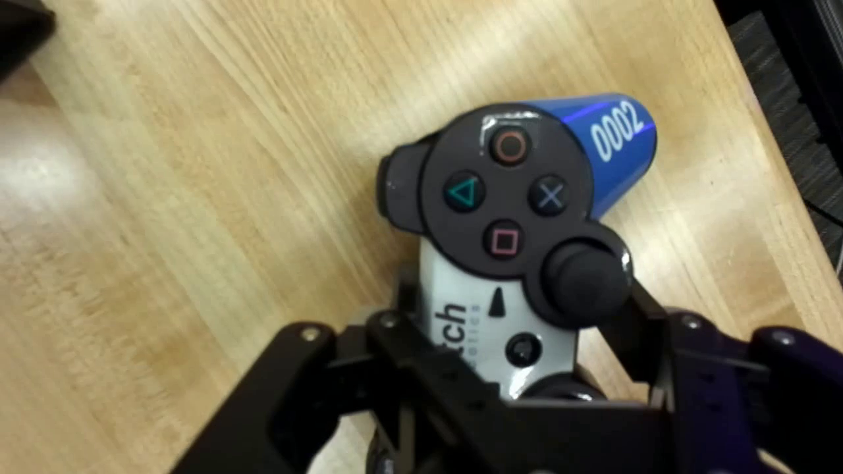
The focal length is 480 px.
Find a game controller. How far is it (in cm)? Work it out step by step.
Location: (502, 186)
Edge pixels: (495, 104), (576, 345)
Apparent span = √((576 − 495)² + (345 − 104)²) = 254 px
Actual span ≈ 7.2 cm
Depth = focal length × actual span ÷ apparent span = 480 × 7.2 ÷ 254 = 13.6 cm
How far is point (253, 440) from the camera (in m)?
0.082
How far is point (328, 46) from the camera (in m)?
0.181
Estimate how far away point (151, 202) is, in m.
0.183
